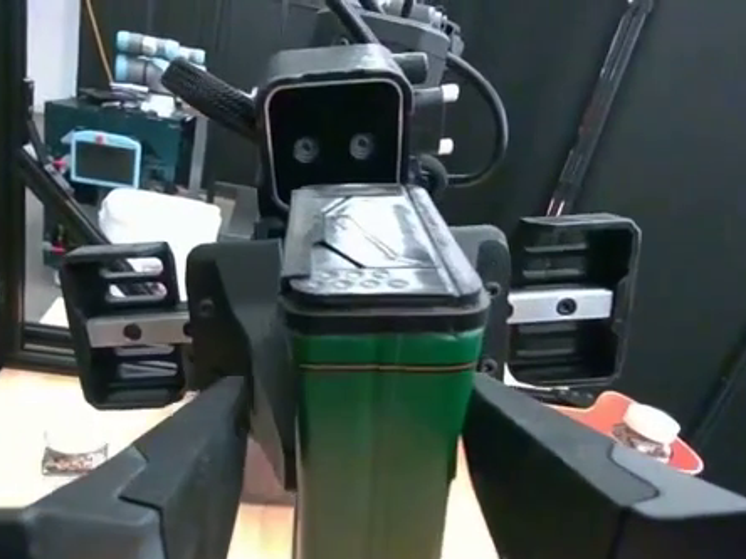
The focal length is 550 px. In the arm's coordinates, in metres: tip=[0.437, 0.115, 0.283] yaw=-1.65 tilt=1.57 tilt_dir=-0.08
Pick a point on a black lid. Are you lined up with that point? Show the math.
Black lid: pixel (382, 252)
Spot straight below the gripper: (350, 397)
Error right in the picture: about -0.001 m
Error up in the picture: about -0.005 m (measured parallel to the ground, though from here the point appears above the landing spot)
Picture right, in the arm's axes = (cos(yaw), sin(yaw)) = (cos(-1.65), sin(-1.65)) = (-0.079, -0.997)
Picture up, in the arm's axes = (-sin(yaw), cos(yaw)) = (0.997, -0.079)
Move = error right * picture right + error up * picture up = -0.001 * (-0.079, -0.997) + (-0.005) * (0.997, -0.079) = (-0.005, 0.001) m
New position = tip + move = (0.437, 0.115) + (-0.005, 0.001) = (0.432, 0.116) m
Length of the move = sqrt((-0.005)^2 + 0.001^2) = 0.005 m
Lined up (within 0.02 m)? 0.005 < 0.02, so yes
